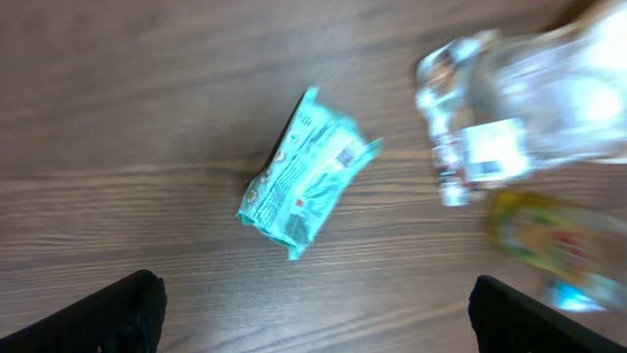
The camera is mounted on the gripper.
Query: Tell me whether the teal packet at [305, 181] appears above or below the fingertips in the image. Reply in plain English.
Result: The teal packet at [305, 181] appears above the fingertips in the image.
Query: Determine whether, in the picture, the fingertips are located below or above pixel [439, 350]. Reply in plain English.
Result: The fingertips appear above pixel [439, 350] in the picture.
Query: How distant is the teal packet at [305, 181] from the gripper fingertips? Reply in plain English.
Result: Straight-line range from the fingertips to the teal packet at [305, 181]: 0.171 metres.
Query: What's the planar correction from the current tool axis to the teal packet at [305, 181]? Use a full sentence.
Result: The sideways and vertical offset from the gripper's axis to the teal packet at [305, 181] is 0.007 metres left and 0.047 metres down.
